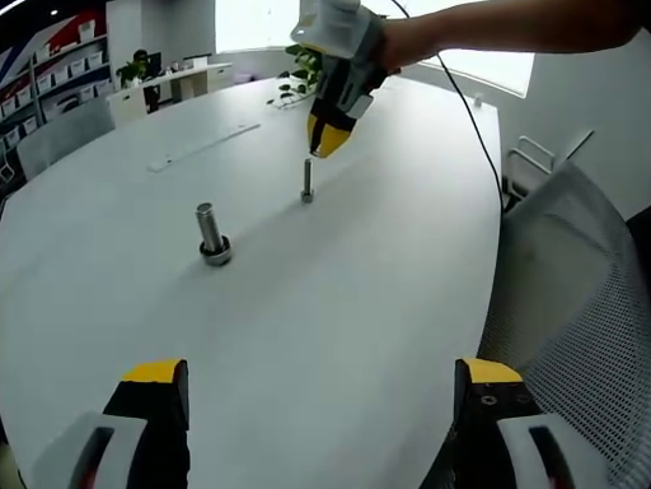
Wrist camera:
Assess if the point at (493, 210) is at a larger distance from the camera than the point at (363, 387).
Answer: yes
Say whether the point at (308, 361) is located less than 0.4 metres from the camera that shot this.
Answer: yes
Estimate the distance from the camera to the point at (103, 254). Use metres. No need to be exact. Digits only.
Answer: 0.27
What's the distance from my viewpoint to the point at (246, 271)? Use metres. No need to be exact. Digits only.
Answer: 0.27
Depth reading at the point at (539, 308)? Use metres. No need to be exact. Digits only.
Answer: 0.22
